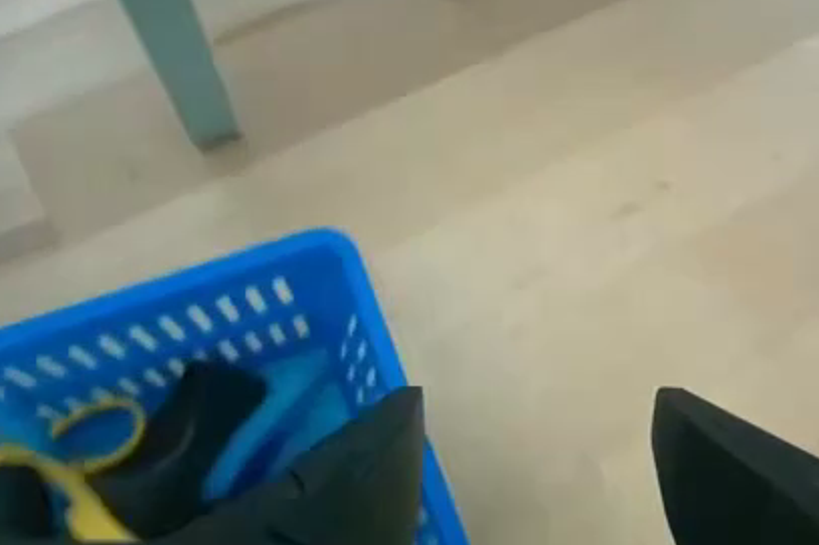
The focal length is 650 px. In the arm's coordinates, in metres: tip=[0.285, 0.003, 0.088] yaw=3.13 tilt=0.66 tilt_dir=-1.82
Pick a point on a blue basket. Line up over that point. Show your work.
Blue basket: pixel (129, 371)
Going straight down, the gripper lands at: (456, 455)
Offset right in the picture ≈ -0.089 m
Offset up in the picture ≈ 0.019 m
Picture right, in the arm's axes = (cos(yaw), sin(yaw)) = (cos(3.13), sin(3.13)) = (-1.000, 0.012)
Picture up, in the arm's axes = (-sin(yaw), cos(yaw)) = (-0.012, -1.000)
Move = offset right × picture right + offset up × picture up = -0.089 × (-1.000, 0.012) + 0.019 × (-0.012, -1.000) = (0.089, -0.020) m
Goal = tip + move = (0.285, 0.003) + (0.089, -0.020) = (0.374, -0.017) m
Distance to move = √(0.089² + (-0.020)²) = 0.091 m
Lined up already (within 0.02 m)? 0.091 ≥ 0.02, so no
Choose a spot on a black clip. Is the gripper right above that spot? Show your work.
Black clip: pixel (190, 429)
Going straight down, the gripper lands at: (456, 455)
Offset right in the picture ≈ -0.072 m
Offset up in the picture ≈ 0.003 m
Picture right, in the arm's axes = (cos(yaw), sin(yaw)) = (cos(3.13), sin(3.13)) = (-1.000, 0.012)
Picture up, in the arm's axes = (-sin(yaw), cos(yaw)) = (-0.012, -1.000)
Move = offset right × picture right + offset up × picture up = -0.072 × (-1.000, 0.012) + 0.003 × (-0.012, -1.000) = (0.072, -0.004) m
Goal = tip + move = (0.285, 0.003) + (0.072, -0.004) = (0.357, -0.001) m
Distance to move = √(0.072² + (-0.004)²) = 0.072 m
Lined up (within 0.02 m)? 0.072 ≥ 0.02, so no
